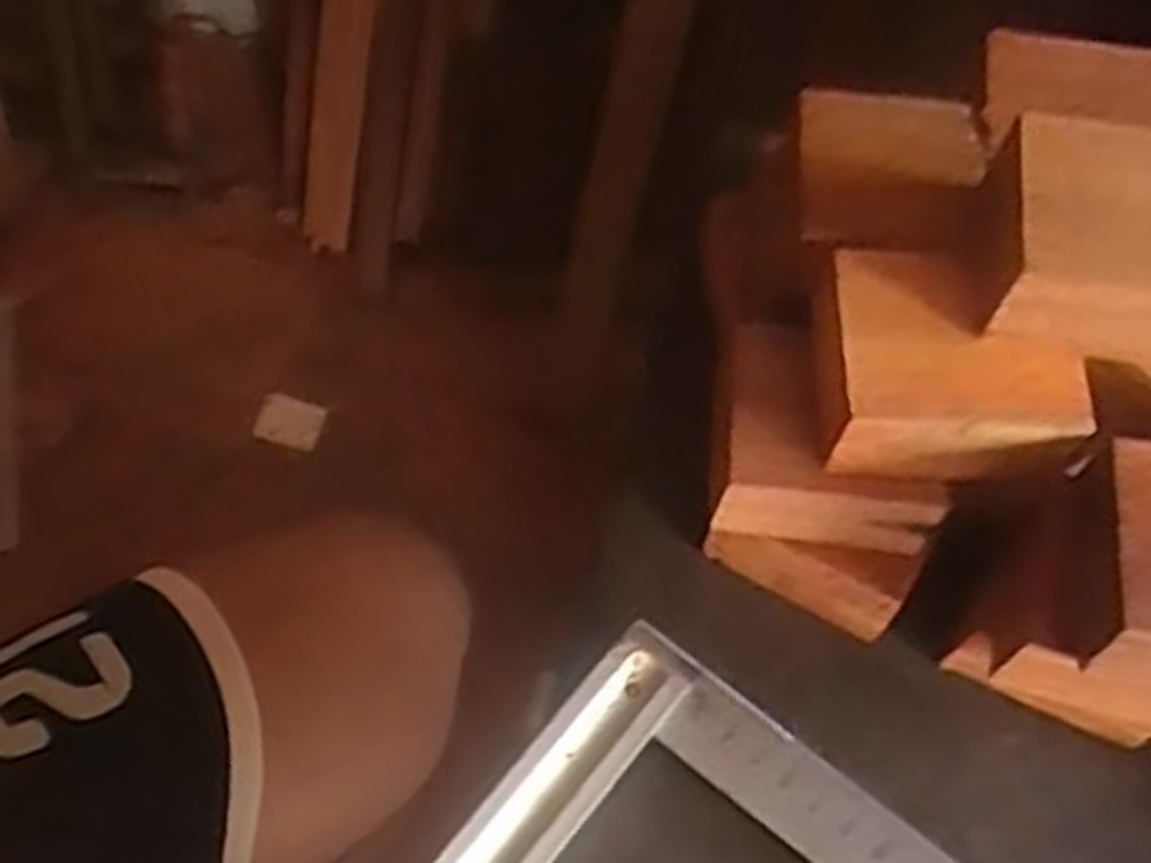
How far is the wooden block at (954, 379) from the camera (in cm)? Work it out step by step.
Opposite edges: (814, 367), (1086, 367)
Actual span ≈ 7.3 cm
Span in pixels = 1086 - 814 = 272 px
Focal length ≈ 1290 px
Distance from the camera = focal length × actual span / span in pixels = 1290 × 7.3 / 272 = 34.6 cm
